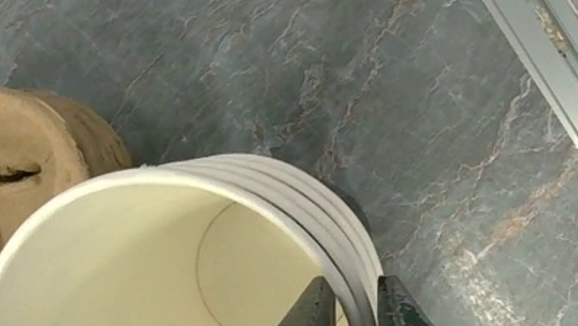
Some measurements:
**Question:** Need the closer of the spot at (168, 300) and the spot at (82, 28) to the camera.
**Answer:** The spot at (168, 300).

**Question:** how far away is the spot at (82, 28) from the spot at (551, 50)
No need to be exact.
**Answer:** 9 in.

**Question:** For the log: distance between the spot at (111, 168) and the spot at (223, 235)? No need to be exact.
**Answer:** 3 in.

